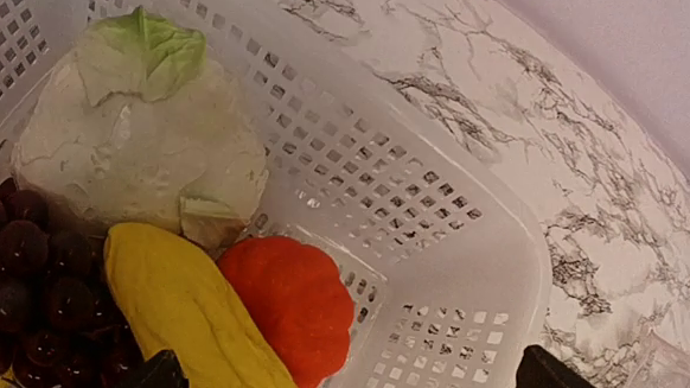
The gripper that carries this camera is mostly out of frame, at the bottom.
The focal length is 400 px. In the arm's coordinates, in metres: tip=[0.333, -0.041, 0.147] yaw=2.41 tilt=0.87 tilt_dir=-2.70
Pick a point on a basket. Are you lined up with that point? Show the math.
Basket: pixel (440, 252)
Spot straight below the gripper: (281, 350)
Gap right in the image ≈ 0.098 m
Gap up in the image ≈ 0.048 m
Image right, in the arm's axes = (cos(yaw), sin(yaw)) = (cos(2.41), sin(2.41)) = (-0.744, 0.668)
Image up, in the arm's axes = (-sin(yaw), cos(yaw)) = (-0.668, -0.744)
Move = gap right × image right + gap up × image up = 0.098 × (-0.744, 0.668) + 0.048 × (-0.668, -0.744) = (-0.105, 0.030) m
Goal = tip + move = (0.333, -0.041) + (-0.105, 0.030) = (0.228, -0.011) m
Distance to move = √((-0.105)² + 0.030²) = 0.109 m
Lined up (within 0.02 m)? 0.109 ≥ 0.02, so no
